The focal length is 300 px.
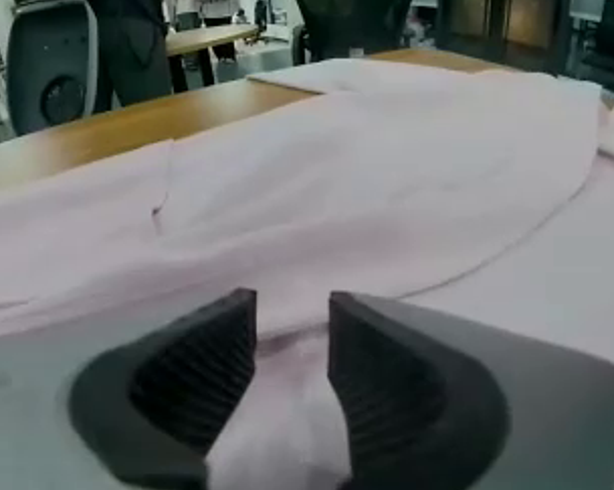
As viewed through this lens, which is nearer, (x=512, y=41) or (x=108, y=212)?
(x=108, y=212)

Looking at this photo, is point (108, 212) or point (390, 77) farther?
point (390, 77)

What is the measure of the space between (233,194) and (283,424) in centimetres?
13.4

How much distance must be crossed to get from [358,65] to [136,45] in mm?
781

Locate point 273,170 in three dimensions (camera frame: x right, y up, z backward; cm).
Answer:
(-2.3, 5.1, -20.5)

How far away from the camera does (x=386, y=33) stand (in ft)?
3.428

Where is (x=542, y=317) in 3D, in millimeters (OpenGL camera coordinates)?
(105, -39, -126)

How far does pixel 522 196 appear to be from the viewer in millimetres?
179

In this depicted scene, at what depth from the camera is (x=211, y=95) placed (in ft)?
1.297

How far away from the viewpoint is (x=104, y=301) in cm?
14.5

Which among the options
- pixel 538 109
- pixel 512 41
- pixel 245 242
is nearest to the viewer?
pixel 245 242

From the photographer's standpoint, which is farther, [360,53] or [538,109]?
[360,53]

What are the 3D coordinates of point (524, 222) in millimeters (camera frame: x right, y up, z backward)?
(129, 6, -165)

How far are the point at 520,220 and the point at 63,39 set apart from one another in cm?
101.8

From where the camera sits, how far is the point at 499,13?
249.9cm

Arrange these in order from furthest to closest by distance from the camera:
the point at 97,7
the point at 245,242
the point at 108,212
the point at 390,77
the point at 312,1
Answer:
the point at 312,1
the point at 97,7
the point at 390,77
the point at 108,212
the point at 245,242

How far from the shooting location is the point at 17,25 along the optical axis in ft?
1.490

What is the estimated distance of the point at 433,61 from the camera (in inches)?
18.36

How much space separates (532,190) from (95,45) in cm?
98.5

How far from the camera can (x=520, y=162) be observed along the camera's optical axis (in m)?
0.201

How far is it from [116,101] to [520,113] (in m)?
1.095

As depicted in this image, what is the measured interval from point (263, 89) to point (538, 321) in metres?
0.411

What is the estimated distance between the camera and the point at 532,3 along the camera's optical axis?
7.039 feet
